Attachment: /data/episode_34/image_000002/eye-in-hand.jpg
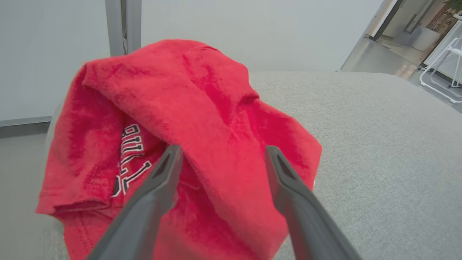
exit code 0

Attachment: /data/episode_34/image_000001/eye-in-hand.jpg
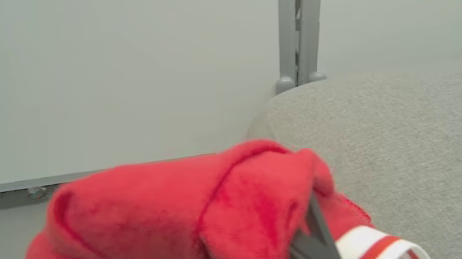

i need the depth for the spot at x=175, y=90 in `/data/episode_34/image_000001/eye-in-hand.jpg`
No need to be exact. 71 cm
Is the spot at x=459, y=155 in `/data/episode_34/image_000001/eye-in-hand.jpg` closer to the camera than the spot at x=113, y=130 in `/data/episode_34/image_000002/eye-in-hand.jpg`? no
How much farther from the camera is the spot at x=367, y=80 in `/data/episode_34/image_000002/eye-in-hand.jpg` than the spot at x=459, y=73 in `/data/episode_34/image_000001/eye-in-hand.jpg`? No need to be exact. 10 cm
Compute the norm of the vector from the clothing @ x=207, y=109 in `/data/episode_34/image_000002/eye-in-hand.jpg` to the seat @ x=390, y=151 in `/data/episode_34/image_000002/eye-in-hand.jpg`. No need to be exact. 30 cm
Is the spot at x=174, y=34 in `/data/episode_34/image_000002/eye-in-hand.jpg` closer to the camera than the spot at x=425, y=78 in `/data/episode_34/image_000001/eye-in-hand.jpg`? no
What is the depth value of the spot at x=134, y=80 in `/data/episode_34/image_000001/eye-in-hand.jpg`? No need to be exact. 70 cm
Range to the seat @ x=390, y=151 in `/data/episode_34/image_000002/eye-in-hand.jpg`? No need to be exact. 31 cm
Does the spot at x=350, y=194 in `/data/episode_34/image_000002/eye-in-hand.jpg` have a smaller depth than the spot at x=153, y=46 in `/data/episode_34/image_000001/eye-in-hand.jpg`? yes
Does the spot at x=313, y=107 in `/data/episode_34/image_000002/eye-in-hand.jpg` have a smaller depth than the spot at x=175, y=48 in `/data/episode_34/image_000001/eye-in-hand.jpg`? yes
